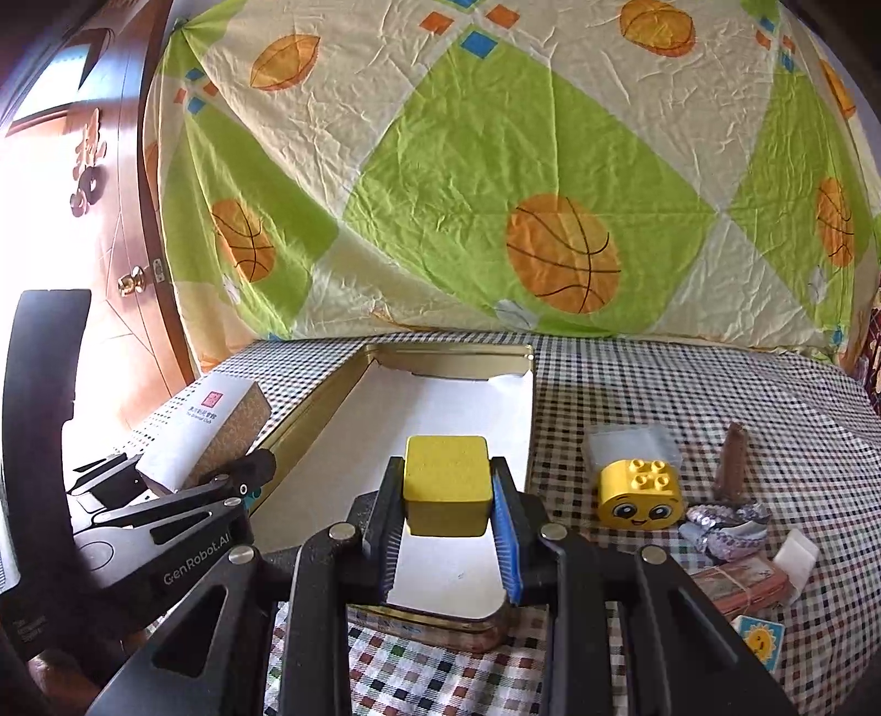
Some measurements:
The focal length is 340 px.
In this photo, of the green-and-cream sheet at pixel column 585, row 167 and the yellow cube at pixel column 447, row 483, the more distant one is the green-and-cream sheet.
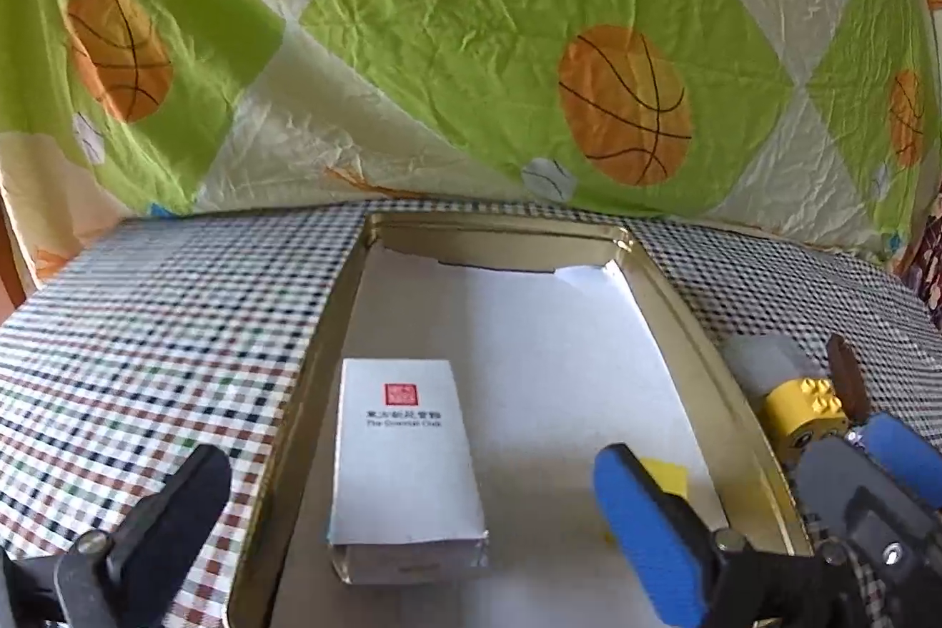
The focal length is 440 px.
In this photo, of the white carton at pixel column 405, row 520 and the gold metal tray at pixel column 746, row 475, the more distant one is the gold metal tray.
